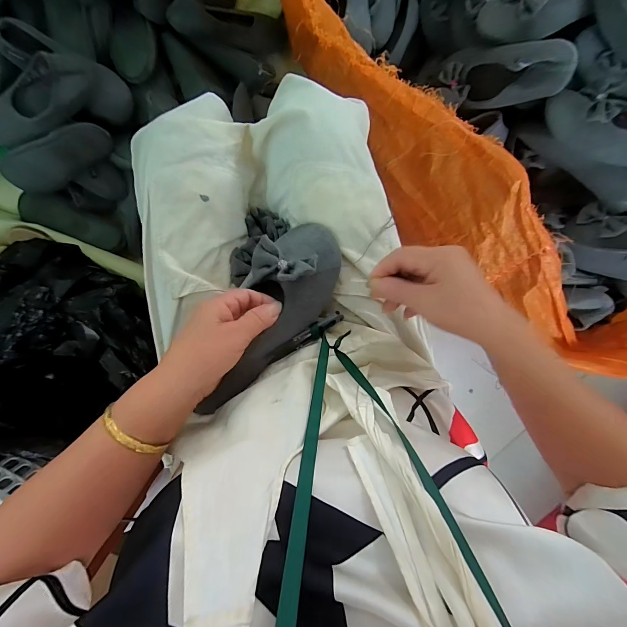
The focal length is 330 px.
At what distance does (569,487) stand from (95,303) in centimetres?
68.3

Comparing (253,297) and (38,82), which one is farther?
(38,82)

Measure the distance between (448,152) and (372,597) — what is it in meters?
0.581

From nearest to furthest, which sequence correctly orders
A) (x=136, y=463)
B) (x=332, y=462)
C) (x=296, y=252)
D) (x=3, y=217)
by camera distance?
(x=332, y=462)
(x=136, y=463)
(x=296, y=252)
(x=3, y=217)

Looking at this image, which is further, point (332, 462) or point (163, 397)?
point (163, 397)

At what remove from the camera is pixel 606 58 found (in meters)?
0.512

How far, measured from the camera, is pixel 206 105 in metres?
0.430

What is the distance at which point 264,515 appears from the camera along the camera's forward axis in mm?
182

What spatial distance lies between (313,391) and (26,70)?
2.679ft

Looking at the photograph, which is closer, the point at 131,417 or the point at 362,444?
the point at 362,444

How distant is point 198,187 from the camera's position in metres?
0.371

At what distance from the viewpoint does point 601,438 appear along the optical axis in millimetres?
288

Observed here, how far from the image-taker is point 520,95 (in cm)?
53.0

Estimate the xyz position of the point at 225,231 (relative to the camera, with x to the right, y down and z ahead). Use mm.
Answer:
(-104, -97, 392)

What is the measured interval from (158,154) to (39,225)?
526mm

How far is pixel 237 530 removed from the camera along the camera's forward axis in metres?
0.174

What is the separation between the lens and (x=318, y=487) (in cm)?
20.3

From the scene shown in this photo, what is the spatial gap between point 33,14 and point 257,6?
17.81 inches

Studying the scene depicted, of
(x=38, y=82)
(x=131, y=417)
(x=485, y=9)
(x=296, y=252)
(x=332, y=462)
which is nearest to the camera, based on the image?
(x=332, y=462)

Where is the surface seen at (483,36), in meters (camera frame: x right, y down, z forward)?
(0.287, -0.467, 0.556)

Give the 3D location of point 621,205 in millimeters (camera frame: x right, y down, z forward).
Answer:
(514, -180, 550)

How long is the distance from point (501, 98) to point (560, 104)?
86mm

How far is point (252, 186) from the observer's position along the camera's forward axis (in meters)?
0.443
